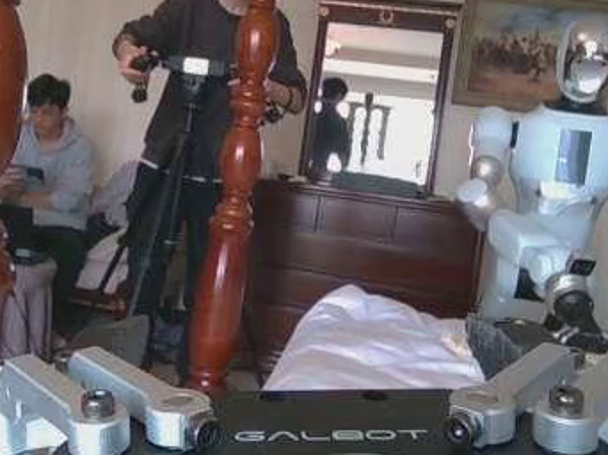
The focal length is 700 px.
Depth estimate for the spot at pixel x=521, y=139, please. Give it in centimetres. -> 189.6 centimetres
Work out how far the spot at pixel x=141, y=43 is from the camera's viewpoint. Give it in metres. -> 2.079 metres
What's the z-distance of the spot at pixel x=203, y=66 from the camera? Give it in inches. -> 84.6 inches
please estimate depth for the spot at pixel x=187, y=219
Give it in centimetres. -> 237.2 centimetres
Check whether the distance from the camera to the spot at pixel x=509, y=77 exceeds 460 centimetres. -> nope
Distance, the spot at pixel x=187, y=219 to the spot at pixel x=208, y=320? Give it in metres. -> 1.038 metres
